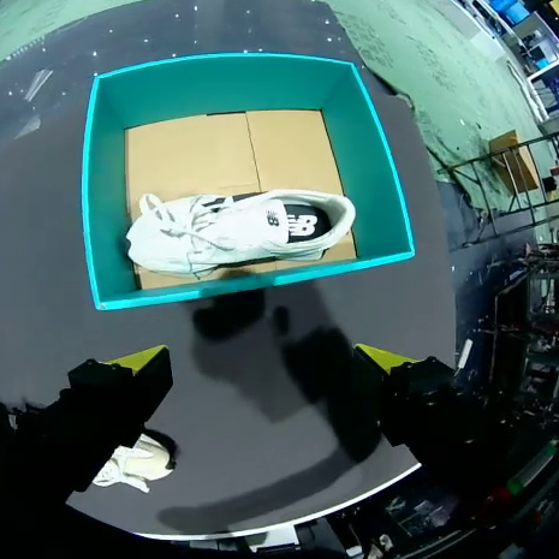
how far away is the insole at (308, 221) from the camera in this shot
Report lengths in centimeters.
Roughly 34 cm.
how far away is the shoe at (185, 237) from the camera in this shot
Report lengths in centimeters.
Roughly 28 cm.
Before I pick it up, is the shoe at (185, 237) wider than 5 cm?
Yes.
